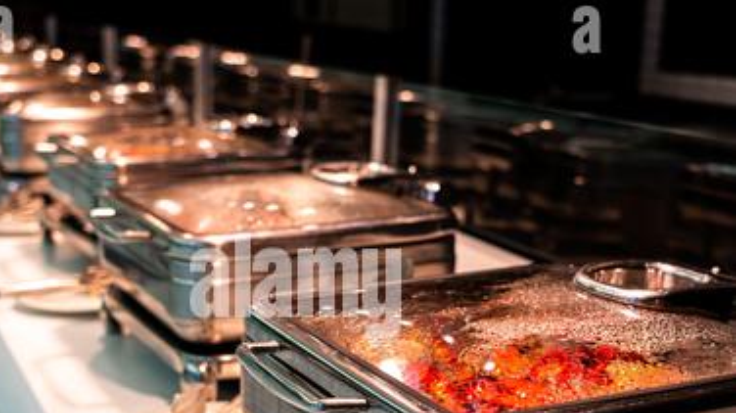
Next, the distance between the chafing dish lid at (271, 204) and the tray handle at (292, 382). 2.1 feet.
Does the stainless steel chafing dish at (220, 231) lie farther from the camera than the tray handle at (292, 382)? Yep.
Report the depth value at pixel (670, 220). 10.0 feet.
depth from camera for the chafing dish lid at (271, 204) 7.7 feet.
